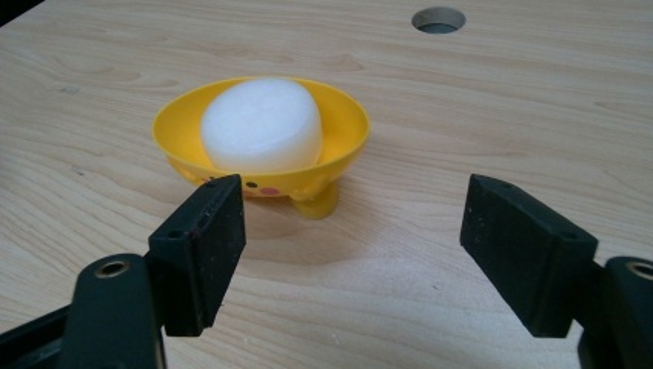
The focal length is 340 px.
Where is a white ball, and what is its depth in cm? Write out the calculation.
Pixel: (262, 126)
Opposite edges: (202, 126), (321, 126)
Size in pixels = 321 - 202 = 119 px
Real size ≈ 6.3 cm
Depth = focal length × real size / size in pixels = 340 × 6.3 / 119 = 18.0 cm
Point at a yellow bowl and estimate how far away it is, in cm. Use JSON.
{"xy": [307, 185], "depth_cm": 16.9}
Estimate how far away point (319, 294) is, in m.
0.179
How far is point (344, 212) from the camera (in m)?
0.207
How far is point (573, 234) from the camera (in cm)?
6.7
